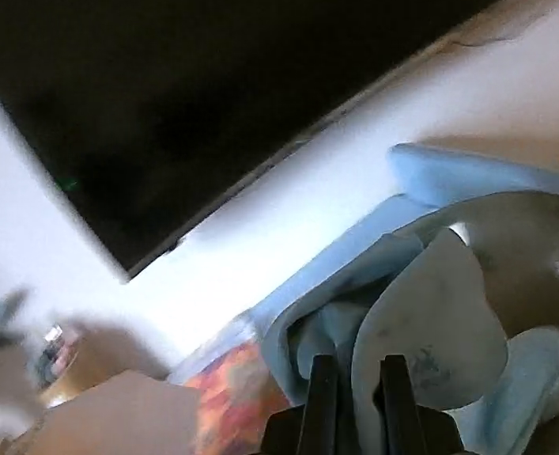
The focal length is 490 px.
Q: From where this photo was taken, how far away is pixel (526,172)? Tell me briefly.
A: Estimated at 0.353 meters.
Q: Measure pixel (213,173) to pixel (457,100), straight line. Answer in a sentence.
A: The distance is about 0.359 meters.
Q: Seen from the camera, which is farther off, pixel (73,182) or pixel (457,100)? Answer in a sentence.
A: Pixel (457,100) lies farther out.
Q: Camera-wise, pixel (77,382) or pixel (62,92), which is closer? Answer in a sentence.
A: It's pixel (62,92).
